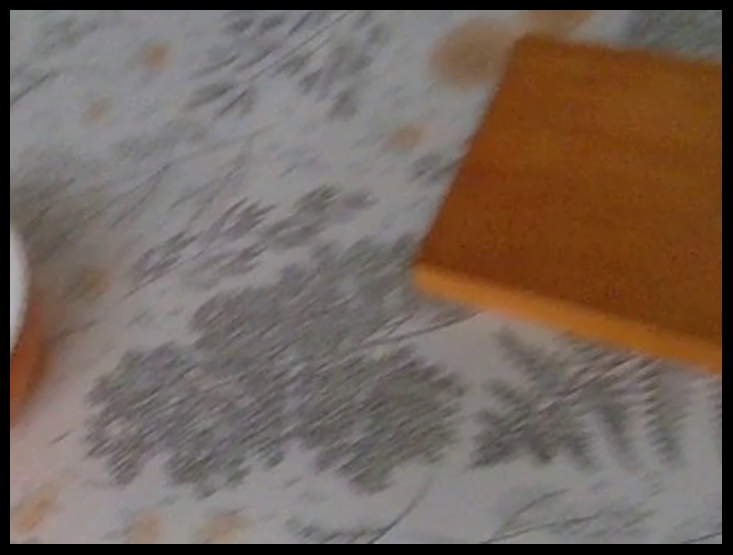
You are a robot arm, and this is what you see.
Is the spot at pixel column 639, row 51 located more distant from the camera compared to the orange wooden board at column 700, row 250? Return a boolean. True
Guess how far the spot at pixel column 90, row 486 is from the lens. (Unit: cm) I'd say 32 cm.
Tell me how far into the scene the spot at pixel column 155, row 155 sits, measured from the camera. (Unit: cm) I'd say 40 cm.
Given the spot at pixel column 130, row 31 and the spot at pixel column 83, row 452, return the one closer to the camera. The spot at pixel column 83, row 452 is closest.
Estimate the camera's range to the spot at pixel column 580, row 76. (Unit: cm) The camera is 37 cm from the spot at pixel column 580, row 76.
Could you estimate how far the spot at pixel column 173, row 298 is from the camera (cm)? 36 cm or so.
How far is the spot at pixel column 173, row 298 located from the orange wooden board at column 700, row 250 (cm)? 20 cm or so.
